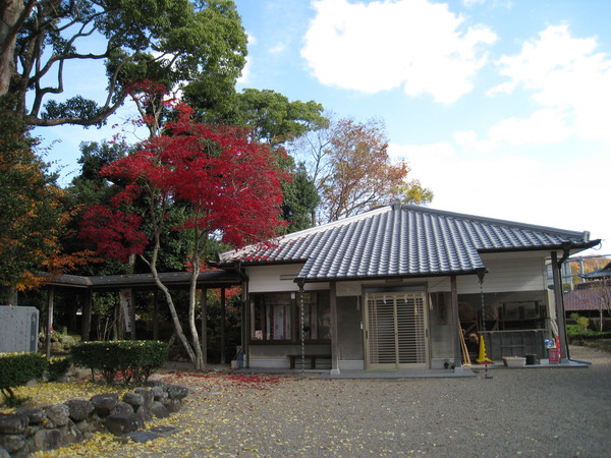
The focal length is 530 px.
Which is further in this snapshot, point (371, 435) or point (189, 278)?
point (189, 278)

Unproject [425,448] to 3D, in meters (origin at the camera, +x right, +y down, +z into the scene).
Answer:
(1.37, 2.51, 6.00)

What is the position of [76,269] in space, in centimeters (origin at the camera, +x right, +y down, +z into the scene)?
(-786, 138, 1806)

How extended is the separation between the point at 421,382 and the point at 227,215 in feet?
21.2

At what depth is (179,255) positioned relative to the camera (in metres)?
20.8

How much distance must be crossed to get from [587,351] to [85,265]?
60.8 feet

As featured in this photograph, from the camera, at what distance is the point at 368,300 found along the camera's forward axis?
45.9 ft

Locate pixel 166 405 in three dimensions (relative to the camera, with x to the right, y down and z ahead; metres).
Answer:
(-2.19, 2.78, 8.27)

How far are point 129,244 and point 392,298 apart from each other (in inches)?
394

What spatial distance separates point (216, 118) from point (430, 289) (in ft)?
45.0

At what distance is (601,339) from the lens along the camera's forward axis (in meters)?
22.5

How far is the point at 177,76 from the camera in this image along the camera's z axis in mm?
20219

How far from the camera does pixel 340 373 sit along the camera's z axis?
1362 centimetres

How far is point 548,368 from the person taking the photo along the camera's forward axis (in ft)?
41.5

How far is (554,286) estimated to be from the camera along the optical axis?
546 inches

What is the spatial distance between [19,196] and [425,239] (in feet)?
33.9

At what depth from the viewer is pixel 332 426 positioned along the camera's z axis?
286 inches

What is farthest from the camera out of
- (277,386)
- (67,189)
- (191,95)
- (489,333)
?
(191,95)

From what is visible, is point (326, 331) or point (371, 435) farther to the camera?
point (326, 331)

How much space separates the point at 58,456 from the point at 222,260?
9.79 metres

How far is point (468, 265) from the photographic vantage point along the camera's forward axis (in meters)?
12.6

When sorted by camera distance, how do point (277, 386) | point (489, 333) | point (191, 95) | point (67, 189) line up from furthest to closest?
1. point (191, 95)
2. point (67, 189)
3. point (489, 333)
4. point (277, 386)

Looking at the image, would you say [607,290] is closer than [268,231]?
No
